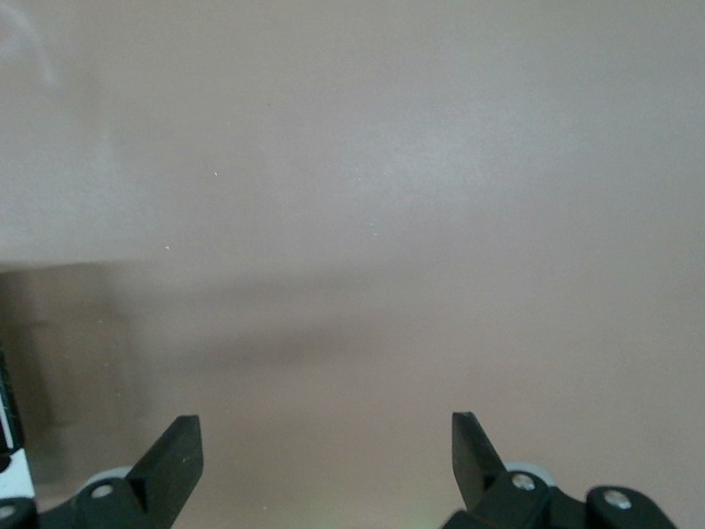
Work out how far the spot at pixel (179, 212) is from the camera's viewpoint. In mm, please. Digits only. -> 651
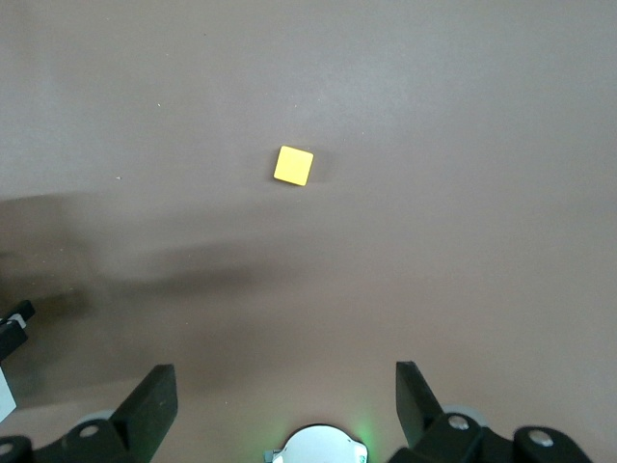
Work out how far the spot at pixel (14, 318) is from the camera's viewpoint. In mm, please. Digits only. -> 574
